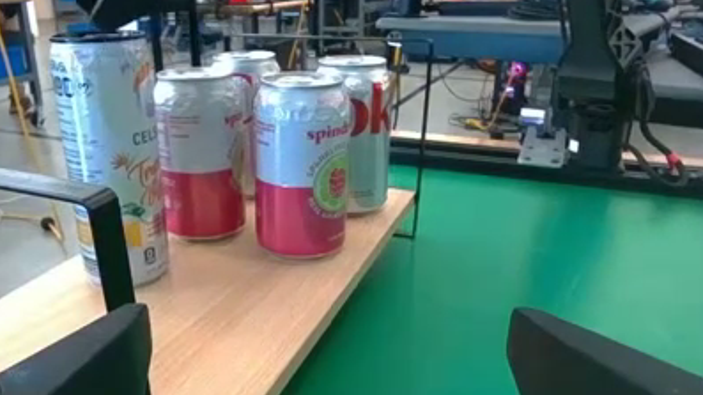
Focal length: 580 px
Find out if the tall white can at pixel (107, 137) is farther than 30 inches from the camera
Reply YES or NO.
NO.
how far past the spot at pixel (427, 278) is the spot at pixel (686, 215), depth-wise
Use inches.
6.4
Kindly provide the distance between the spot at pixel (427, 278) and the tall white can at pixel (107, 137). Use inches.
11.0
When you look at this picture and think about how far things are from the camera, which would you say is nearer, the spot at pixel (32, 112) or the spot at pixel (165, 348)?
spot at pixel (165, 348)
Estimate depth: the spot at pixel (672, 294). Use inches.
19.0
How far away from the viewer does the spot at pixel (447, 199) sit? Use inches.
26.0
